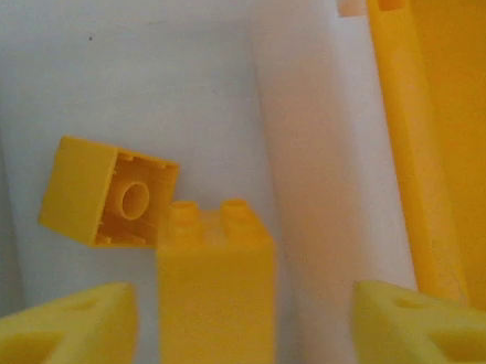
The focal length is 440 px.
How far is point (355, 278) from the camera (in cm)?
11.0
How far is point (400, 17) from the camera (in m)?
0.10
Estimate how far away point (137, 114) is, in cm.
16.6
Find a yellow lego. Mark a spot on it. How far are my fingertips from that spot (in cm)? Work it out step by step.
Where the fingertips would meet: at (243, 304), depth ~ 9.3 cm
Yellow lego: at (109, 193), depth ~ 14.1 cm
Ahead = object depth - fingertip depth = 14.1 - 9.3 = 4.8 cm
Right of the fingertips ~ -4.3 cm
Down from the fingertips ~ -1.8 cm
Total distance = sqrt(ahead**2 + right**2 + down**2) = sqrt(4.8**2 + (-4.3)**2 + (-1.8)**2) = 6.7 cm
